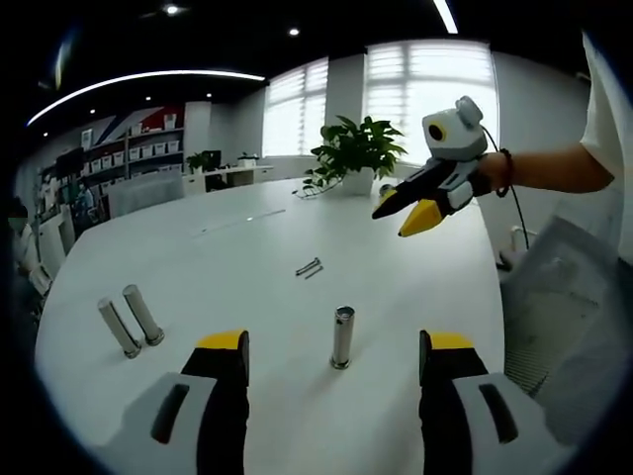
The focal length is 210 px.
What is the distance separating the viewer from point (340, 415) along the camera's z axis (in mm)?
114

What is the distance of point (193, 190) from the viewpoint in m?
2.287

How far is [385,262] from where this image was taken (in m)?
0.341

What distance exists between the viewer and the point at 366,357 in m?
0.168

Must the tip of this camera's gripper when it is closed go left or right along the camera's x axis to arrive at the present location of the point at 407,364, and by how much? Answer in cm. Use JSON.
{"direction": "right", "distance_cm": 6.7}

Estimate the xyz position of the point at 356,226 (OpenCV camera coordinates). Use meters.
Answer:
(0.062, -0.038, 0.510)

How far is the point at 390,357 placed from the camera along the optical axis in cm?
16.7

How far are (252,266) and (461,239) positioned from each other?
0.482m

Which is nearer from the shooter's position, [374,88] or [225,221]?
[225,221]

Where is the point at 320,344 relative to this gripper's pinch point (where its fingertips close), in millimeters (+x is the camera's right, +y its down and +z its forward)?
(-13, 40, 66)

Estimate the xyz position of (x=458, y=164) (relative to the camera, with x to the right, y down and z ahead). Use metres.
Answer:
(0.155, -0.093, 0.208)

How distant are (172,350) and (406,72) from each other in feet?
9.858

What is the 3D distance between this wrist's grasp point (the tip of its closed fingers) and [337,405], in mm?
66

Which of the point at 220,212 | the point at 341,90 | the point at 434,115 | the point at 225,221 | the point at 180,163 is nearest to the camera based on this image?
the point at 434,115

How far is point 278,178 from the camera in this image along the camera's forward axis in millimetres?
3792

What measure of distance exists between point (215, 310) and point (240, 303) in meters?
0.034

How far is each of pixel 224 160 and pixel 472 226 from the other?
18.730 ft

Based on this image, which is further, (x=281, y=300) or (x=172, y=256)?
(x=172, y=256)

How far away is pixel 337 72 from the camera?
2373 mm

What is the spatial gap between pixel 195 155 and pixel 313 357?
3508mm

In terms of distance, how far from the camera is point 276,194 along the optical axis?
86.1cm

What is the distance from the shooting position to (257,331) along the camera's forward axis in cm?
19.0

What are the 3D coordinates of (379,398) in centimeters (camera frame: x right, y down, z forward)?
(3.8, 12.4, 12.8)

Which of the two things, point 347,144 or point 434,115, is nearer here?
point 434,115

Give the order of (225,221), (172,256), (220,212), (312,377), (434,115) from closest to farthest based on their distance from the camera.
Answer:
(312,377) → (434,115) → (172,256) → (225,221) → (220,212)

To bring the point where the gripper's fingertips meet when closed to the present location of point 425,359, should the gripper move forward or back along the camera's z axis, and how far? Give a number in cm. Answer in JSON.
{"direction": "back", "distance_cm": 3.5}

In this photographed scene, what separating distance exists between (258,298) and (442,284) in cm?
26.1
